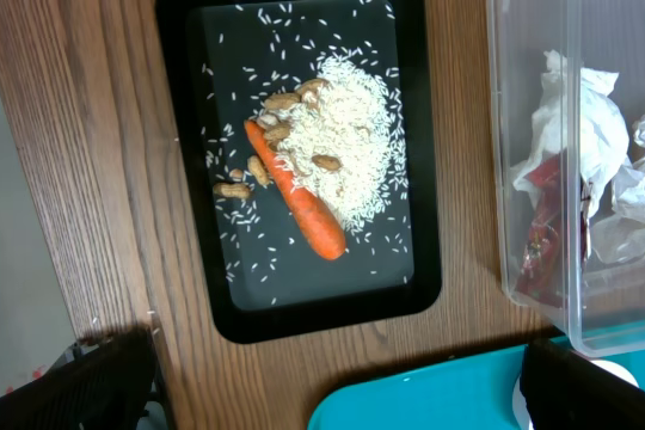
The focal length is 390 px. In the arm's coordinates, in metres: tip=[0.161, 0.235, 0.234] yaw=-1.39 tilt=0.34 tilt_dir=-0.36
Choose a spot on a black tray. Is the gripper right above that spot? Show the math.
Black tray: at (381, 282)
Where the gripper would land: (287, 210)
Gap right in the image: about 0.084 m
Gap up in the image: about -0.067 m
Image right, in the arm's axes = (cos(yaw), sin(yaw)) = (cos(-1.39), sin(-1.39)) = (0.180, -0.984)
Image up, in the arm's axes = (-sin(yaw), cos(yaw)) = (0.984, 0.180)
Move = gap right * image right + gap up * image up = 0.084 * (0.180, -0.984) + (-0.067) * (0.984, 0.180) = (-0.051, -0.095) m
Target = tip + move = (0.161, 0.235) + (-0.051, -0.095) = (0.110, 0.140) m
Distance to move = sqrt((-0.051)^2 + (-0.095)^2) = 0.108 m
Lined up (within 0.02 m)? 0.108 >= 0.02, so no
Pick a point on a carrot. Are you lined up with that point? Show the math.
Carrot: at (320, 228)
Where the gripper would land: (287, 210)
Gap right in the image: about 0.025 m
Gap up in the image: about -0.012 m
Image right, in the arm's axes = (cos(yaw), sin(yaw)) = (cos(-1.39), sin(-1.39)) = (0.180, -0.984)
Image up, in the arm's axes = (-sin(yaw), cos(yaw)) = (0.984, 0.180)
Move = gap right * image right + gap up * image up = 0.025 * (0.180, -0.984) + (-0.012) * (0.984, 0.180) = (-0.007, -0.027) m
Target = tip + move = (0.161, 0.235) + (-0.007, -0.027) = (0.154, 0.208) m
Distance to move = sqrt((-0.007)^2 + (-0.027)^2) = 0.028 m
Lined up (within 0.02 m)? 0.028 >= 0.02, so no
